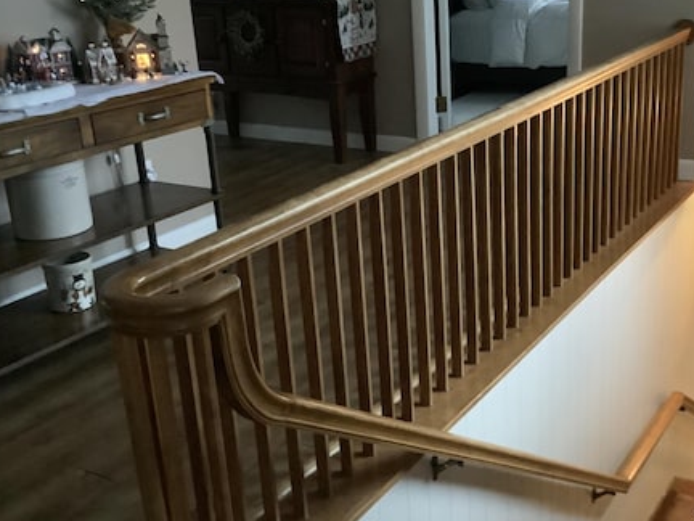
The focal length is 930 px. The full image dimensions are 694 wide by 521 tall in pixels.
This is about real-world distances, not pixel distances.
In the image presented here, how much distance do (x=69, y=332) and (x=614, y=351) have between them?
2191 millimetres

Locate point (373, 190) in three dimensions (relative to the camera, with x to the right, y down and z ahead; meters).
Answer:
(0.06, -0.16, 2.14)

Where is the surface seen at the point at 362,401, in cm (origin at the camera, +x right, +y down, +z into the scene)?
(4, 35, 232)

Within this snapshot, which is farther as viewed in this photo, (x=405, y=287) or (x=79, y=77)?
(x=79, y=77)

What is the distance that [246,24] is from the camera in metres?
5.53

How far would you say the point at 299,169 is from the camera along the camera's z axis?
17.3 feet

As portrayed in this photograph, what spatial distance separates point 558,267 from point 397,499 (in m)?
1.25

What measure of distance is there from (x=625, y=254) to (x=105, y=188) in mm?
2109

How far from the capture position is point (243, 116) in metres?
6.23

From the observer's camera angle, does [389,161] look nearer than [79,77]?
Yes

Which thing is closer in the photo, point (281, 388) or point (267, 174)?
point (281, 388)

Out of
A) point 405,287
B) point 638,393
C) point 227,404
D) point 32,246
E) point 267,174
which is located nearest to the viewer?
point 227,404

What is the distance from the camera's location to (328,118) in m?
5.87

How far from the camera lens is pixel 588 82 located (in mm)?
3194

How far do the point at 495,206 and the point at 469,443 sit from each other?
79cm

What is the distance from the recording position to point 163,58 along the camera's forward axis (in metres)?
3.61

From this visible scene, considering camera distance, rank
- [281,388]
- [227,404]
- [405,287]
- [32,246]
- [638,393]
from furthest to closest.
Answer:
[638,393] → [32,246] → [405,287] → [281,388] → [227,404]

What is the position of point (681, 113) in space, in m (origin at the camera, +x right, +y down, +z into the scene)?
(1.66, -0.73, 4.50)

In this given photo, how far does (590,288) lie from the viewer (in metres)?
3.40

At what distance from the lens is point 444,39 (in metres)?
5.43

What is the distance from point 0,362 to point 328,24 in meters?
2.98

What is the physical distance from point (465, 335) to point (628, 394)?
1604mm

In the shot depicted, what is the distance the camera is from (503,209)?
2.86m
